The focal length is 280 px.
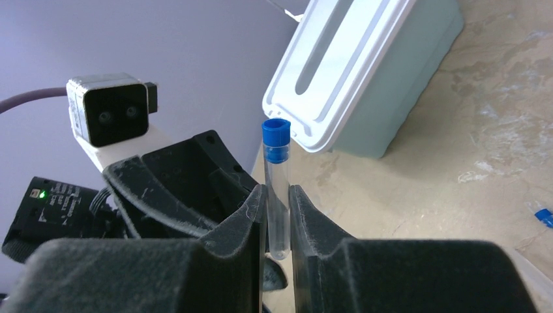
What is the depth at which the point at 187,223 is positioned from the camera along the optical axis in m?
0.16

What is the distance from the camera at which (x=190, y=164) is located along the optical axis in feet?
0.68

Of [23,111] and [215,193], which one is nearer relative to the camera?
[215,193]

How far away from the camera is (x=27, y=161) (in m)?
0.59

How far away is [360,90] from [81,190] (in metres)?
0.31

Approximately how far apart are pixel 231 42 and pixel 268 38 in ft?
0.37

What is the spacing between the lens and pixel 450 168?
0.38m

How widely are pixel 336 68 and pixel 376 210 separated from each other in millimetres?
231

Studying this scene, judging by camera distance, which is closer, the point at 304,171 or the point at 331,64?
the point at 331,64

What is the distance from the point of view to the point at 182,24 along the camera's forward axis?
698 mm

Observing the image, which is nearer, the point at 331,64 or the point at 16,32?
the point at 331,64

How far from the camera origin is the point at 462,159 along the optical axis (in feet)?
1.21

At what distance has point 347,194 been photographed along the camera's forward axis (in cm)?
51.0

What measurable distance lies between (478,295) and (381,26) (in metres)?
0.36

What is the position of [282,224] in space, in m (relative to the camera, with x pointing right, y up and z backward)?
(0.000, -0.034, -0.152)

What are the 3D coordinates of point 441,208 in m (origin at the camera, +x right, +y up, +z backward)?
(0.212, -0.064, -0.375)

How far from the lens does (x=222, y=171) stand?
20.0 centimetres

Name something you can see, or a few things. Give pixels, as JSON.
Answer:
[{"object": "clear blue-capped tube", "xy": [276, 176]}]
